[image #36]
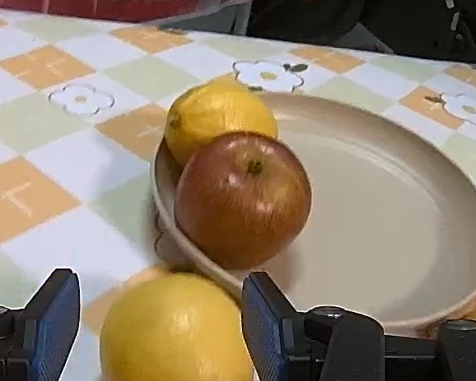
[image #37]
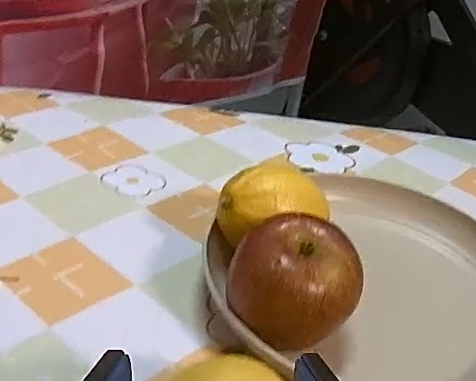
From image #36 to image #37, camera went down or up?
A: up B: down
A
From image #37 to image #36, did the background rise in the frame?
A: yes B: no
A
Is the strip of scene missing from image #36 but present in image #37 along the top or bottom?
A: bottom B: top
B
